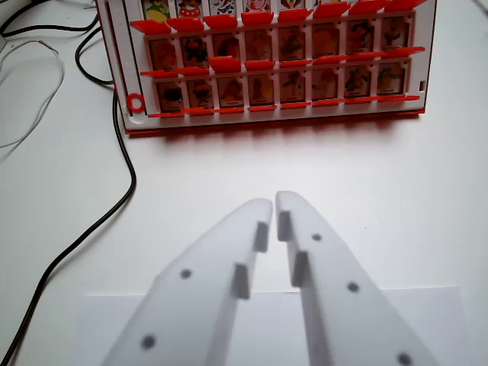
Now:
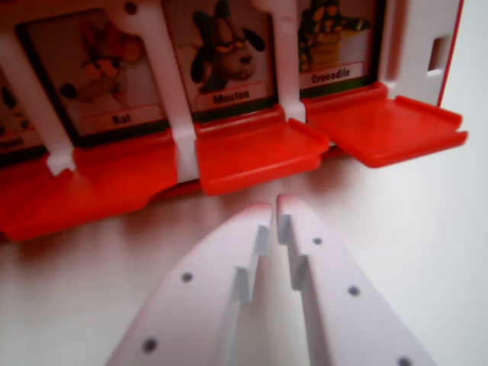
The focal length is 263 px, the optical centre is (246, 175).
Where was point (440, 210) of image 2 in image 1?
[426, 139]
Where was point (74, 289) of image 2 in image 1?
[298, 141]
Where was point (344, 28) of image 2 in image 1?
[392, 77]
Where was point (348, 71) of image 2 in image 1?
[393, 89]
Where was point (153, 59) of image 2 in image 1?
[339, 80]
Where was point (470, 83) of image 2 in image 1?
[448, 103]
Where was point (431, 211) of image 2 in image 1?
[422, 139]
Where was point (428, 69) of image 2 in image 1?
[419, 90]
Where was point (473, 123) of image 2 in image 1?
[446, 115]
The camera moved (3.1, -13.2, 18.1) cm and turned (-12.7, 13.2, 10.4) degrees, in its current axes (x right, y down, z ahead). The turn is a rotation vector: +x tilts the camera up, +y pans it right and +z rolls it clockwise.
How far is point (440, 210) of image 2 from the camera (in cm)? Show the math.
Match in image 1: (426, 139)
Lens distortion: small
With the camera's turn undone = (426, 139) rotated by (12.7, -13.2, -10.4) degrees = (343, 59)
Disparity in y = 59 - 210 = -151 px
Pixels from centre = 59 - 175 = -116 px
Depth = (focal length * move down - pixels from centre * move ahead) / disparity = (263 * (-13.2) - (-116) * 18.1) / (-151) = (-3471.6 - (-2099.6)) / (-151) = -1372 / (-151) = 9.1 cm
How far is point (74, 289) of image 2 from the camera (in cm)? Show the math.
Match in image 1: (298, 141)
Lens distortion: small
With the camera's turn undone = (298, 141) rotated by (12.7, -13.2, -10.4) degrees = (225, 76)
Disparity in y = 76 - 289 = -213 px
Pixels from centre = 76 - 175 = -99 px
Depth = (focal length * move down - pixels from centre * move ahead) / disparity = (263 * (-13.2) - (-99) * 18.1) / (-213) = (-3471.6 - (-1791.9)) / (-213) = -1679.7 / (-213) = 7.9 cm
